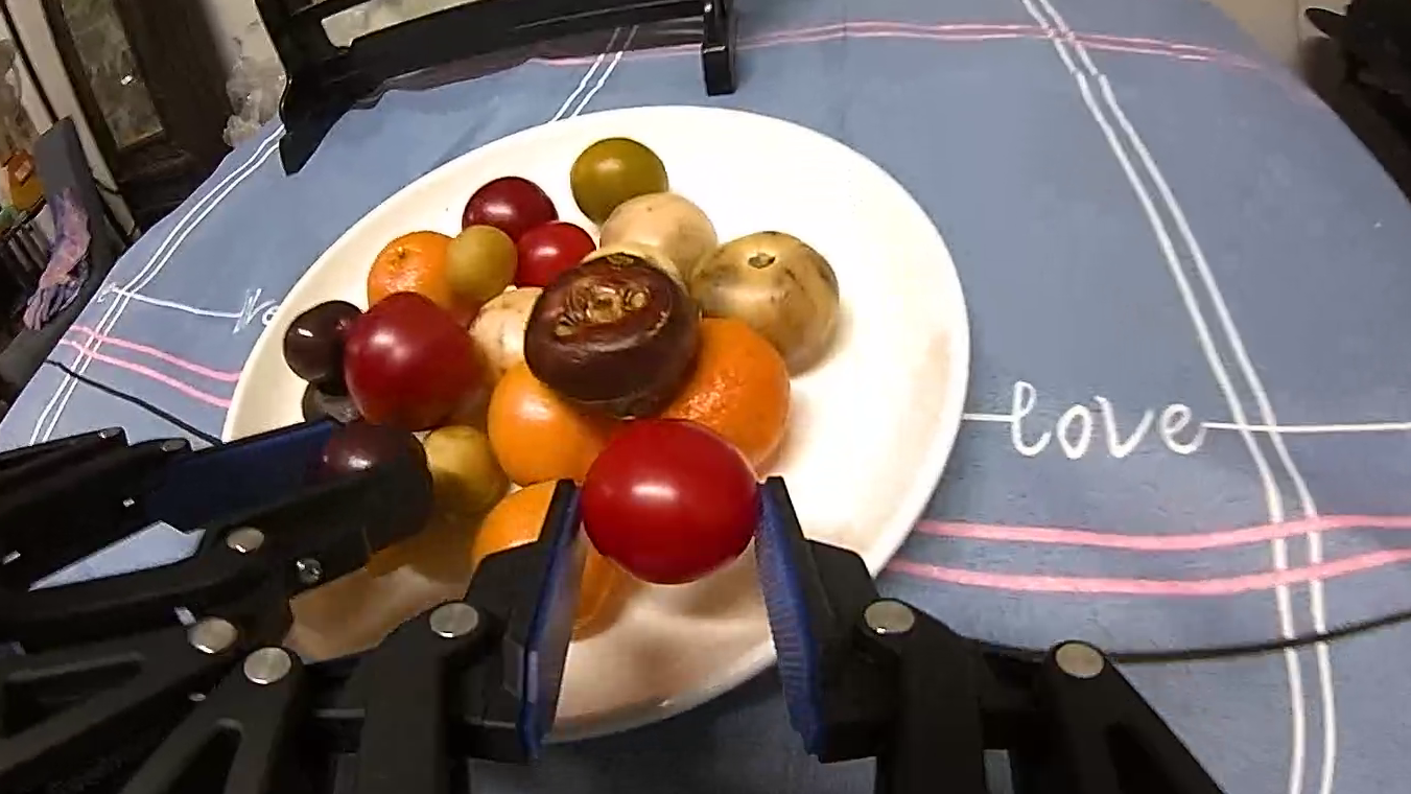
Is the dark fruit located at 615,329 less than 1.7 cm in width? No
Find the glossy round red tomato located at 551,250 in the image. Is the white plate located at 876,414 to the right or left of it? Right
in the frame, does the dark fruit located at 615,329 sit left or right of the white plate located at 876,414? Left
Which vertical direction in the frame gets the white plate located at 876,414 over to the glossy round red tomato located at 551,250? Up
Depth relative to the camera, the dark fruit located at 615,329 vs the glossy round red tomato located at 551,250: closer or farther? Closer
